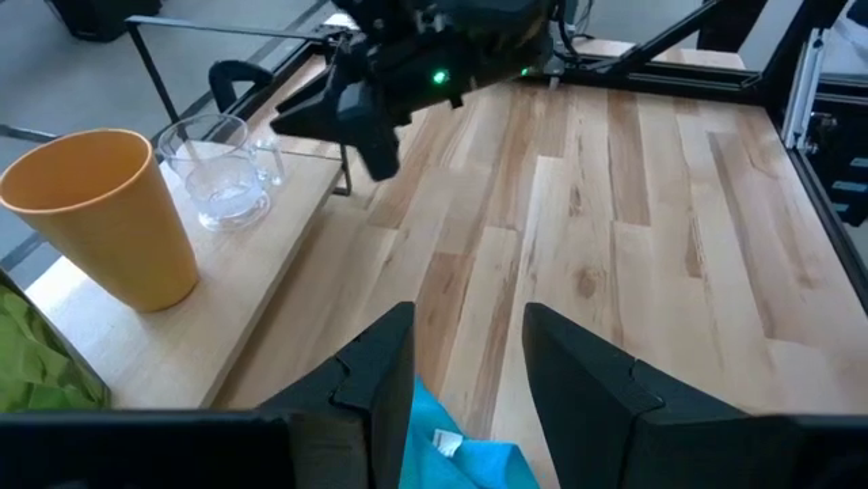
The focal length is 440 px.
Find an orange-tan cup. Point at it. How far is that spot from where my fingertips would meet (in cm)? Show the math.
Where the fingertips would meet: pixel (477, 325), depth ≈ 11.0 cm
Orange-tan cup: pixel (83, 188), depth ≈ 30.5 cm
Ahead = object depth − fingertip depth = 30.5 − 11.0 = 19.5 cm
Right of the fingertips ≈ -25.8 cm
Down from the fingertips ≈ -6.1 cm
Distance = √(ahead² + right² + down²) = √(19.5² + (-25.8)² + (-6.1)²) = 32.9 cm
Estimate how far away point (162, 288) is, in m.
0.329
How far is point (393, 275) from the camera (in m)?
0.439
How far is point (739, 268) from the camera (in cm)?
44.8
